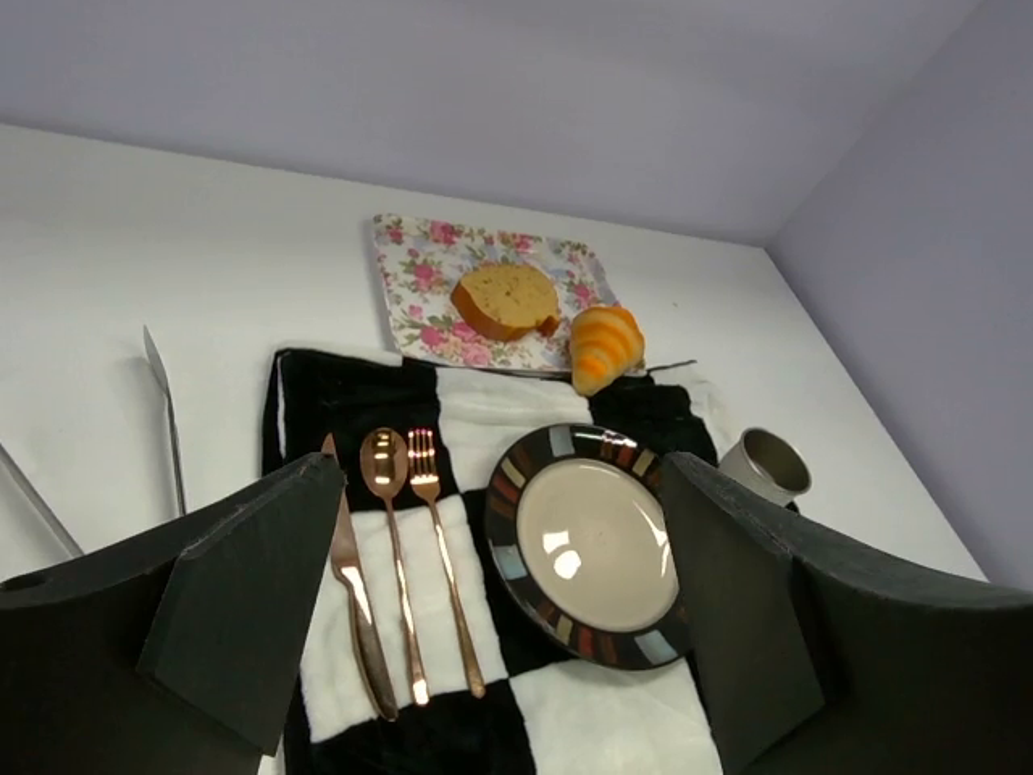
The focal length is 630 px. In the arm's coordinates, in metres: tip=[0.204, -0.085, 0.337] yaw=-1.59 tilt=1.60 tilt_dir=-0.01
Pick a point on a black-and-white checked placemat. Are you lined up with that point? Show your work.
Black-and-white checked placemat: at (565, 714)
Going straight down, the gripper lands at: (311, 743)
Error right in the picture ~ 0.170 m
Error up in the picture ~ 0.033 m
Picture right, in the arm's axes = (cos(yaw), sin(yaw)) = (cos(-1.59), sin(-1.59)) = (-0.019, -1.000)
Picture up, in the arm's axes = (-sin(yaw), cos(yaw)) = (1.000, -0.019)
Move = error right * picture right + error up * picture up = 0.170 * (-0.019, -1.000) + 0.033 * (1.000, -0.019) = (0.030, -0.171) m
Target = tip + move = (0.204, -0.085) + (0.030, -0.171) = (0.234, -0.256) m
Distance to move = sqrt(0.030**2 + (-0.171)**2) = 0.174 m
Lined up (within 0.02 m)? 0.174 >= 0.02, so no
